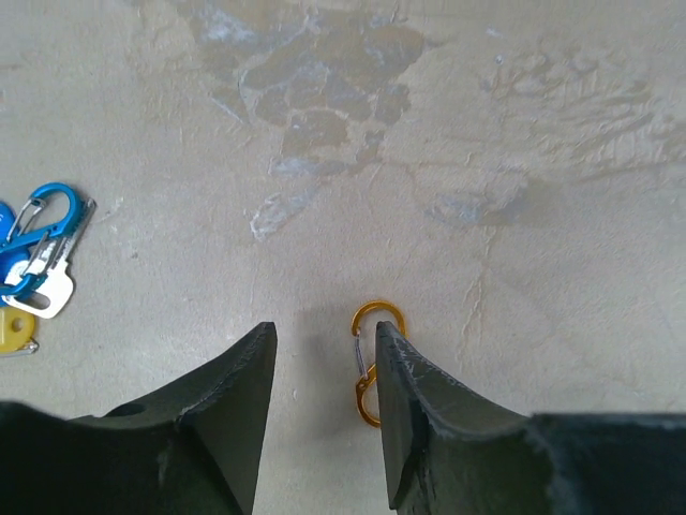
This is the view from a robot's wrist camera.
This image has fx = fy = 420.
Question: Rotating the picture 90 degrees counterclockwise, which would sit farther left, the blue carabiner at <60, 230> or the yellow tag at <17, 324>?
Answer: The blue carabiner.

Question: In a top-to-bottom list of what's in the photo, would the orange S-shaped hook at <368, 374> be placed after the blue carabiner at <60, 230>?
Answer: Yes.

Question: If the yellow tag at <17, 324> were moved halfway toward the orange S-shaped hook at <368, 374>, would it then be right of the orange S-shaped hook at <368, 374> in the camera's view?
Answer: No.

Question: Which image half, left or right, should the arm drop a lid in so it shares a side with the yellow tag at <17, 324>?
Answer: Left.

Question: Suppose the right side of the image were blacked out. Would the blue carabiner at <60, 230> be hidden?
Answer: No.

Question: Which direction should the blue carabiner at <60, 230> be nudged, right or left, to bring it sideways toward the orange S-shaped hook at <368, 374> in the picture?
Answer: Right.

